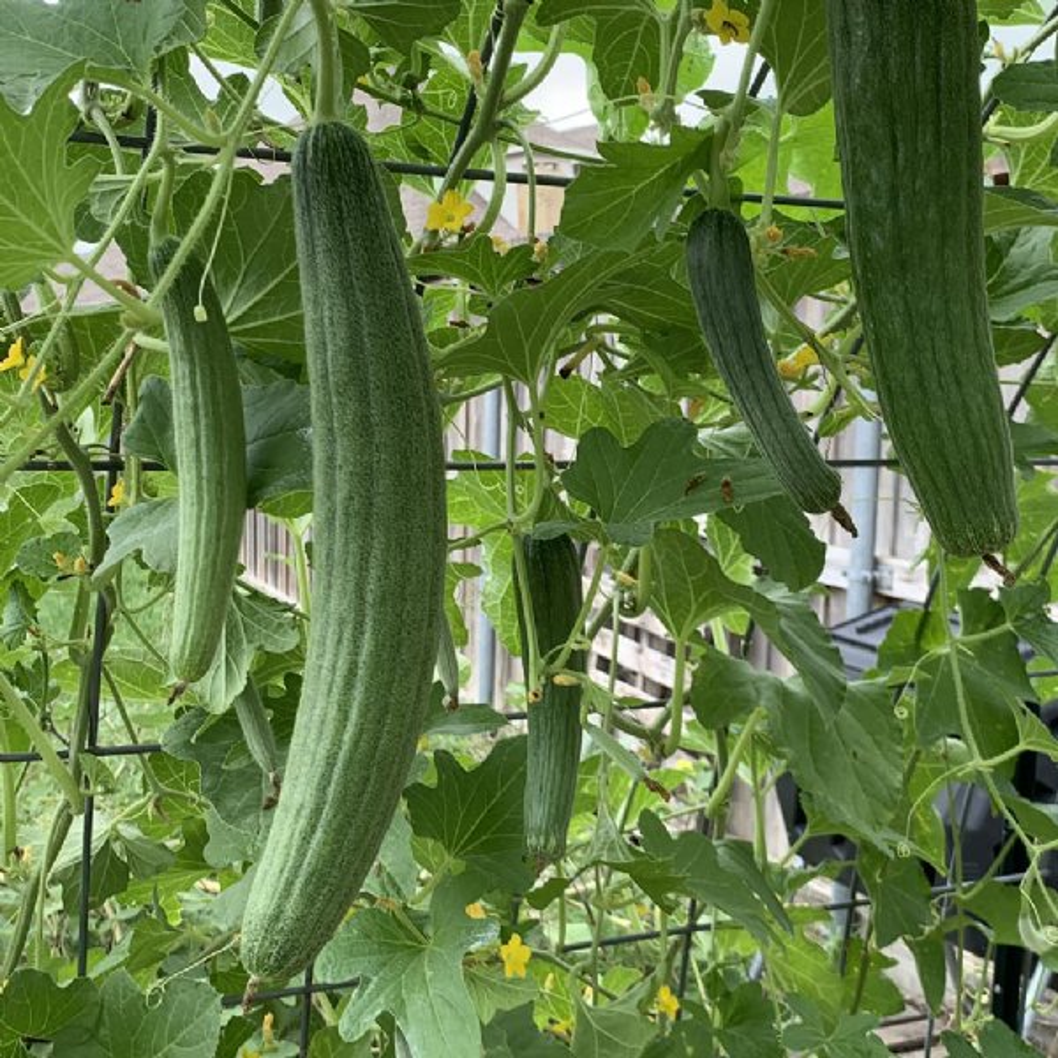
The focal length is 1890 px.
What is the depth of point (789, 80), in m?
1.02
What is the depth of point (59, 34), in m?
0.91
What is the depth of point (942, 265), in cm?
78.5
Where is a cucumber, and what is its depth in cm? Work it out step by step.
Position in the image: (355, 559)
Endpoints: (298, 968), (362, 143)
Apparent size = √((362 - 298)² + (968 - 143)²) = 827 px
Real size ≈ 36.8 cm
Depth = focal length · real size / apparent size = 1890 · 36.8 / 827 = 84.1 cm
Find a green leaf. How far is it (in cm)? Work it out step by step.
Position in the image: (660, 480)
Endpoints: (563, 480), (776, 480)
Apparent size = 776 - 563 = 213 px
Real size ≈ 12.3 cm
Depth = focal length · real size / apparent size = 1890 · 12.3 / 213 = 109.1 cm
